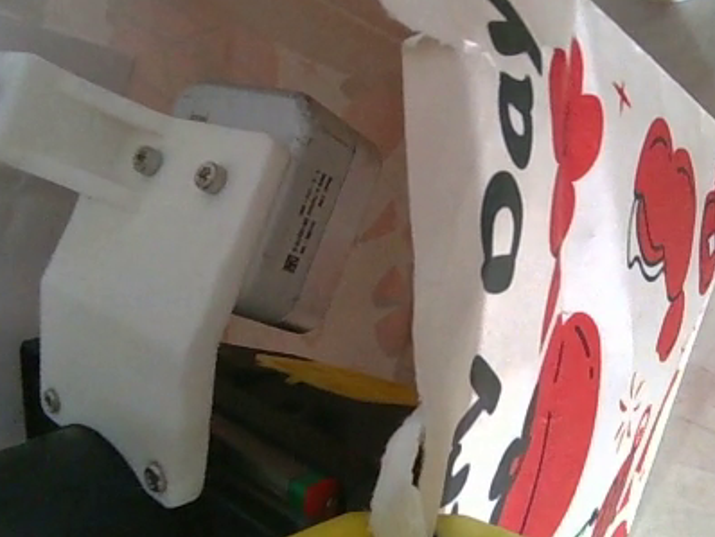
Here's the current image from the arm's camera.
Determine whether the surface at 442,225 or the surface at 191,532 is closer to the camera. The surface at 442,225
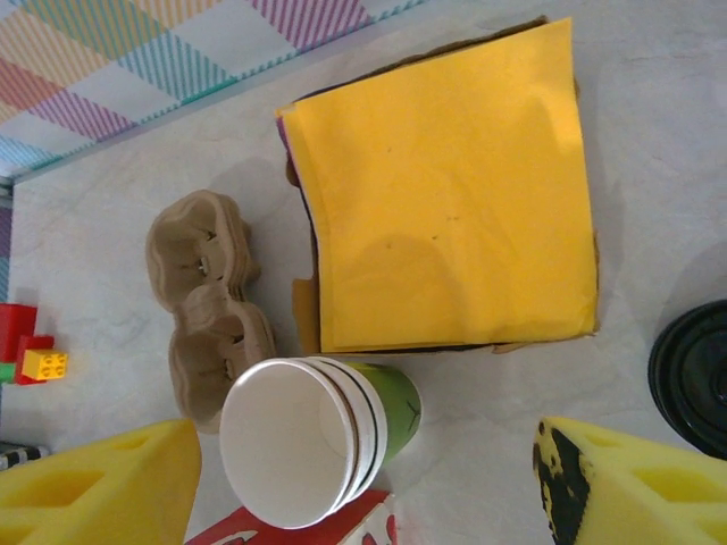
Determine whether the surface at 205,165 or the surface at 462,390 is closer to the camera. The surface at 462,390
